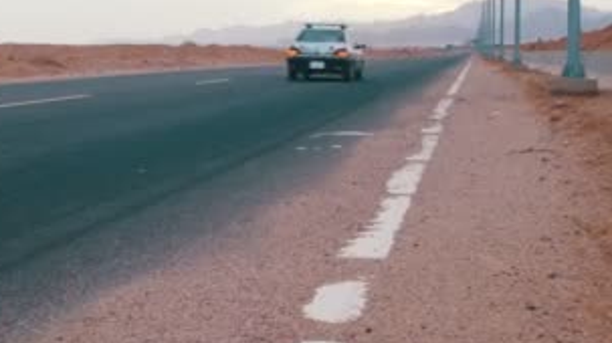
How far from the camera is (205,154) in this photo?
1090 centimetres

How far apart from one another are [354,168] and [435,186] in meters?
1.46

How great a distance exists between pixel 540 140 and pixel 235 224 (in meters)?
6.97

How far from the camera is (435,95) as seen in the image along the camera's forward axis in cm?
2413

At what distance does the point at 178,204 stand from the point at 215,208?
0.30 metres

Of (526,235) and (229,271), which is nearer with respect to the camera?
(229,271)

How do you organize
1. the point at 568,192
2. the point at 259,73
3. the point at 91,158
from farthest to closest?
the point at 259,73, the point at 91,158, the point at 568,192

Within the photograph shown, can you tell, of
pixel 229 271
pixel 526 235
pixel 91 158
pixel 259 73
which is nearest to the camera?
pixel 229 271

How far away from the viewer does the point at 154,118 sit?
15.4 metres

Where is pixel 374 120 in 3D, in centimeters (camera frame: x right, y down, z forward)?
(103, -78, 1642)

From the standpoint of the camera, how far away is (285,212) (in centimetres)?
737

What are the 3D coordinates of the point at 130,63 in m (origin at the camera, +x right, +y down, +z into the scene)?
(-10.02, -6.18, 60.46)

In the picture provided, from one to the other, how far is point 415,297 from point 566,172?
5109 millimetres

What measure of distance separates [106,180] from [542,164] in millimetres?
4217

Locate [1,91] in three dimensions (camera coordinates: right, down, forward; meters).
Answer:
(-6.81, -1.79, 23.41)

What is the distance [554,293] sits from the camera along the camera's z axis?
5021mm

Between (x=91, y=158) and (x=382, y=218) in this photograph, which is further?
(x=91, y=158)

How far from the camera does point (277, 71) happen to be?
43.1 metres

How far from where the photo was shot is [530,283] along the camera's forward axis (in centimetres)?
523

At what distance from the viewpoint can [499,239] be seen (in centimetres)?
641

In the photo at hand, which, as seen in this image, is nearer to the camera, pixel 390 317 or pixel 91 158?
pixel 390 317

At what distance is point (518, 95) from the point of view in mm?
23626

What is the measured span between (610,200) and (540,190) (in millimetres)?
706
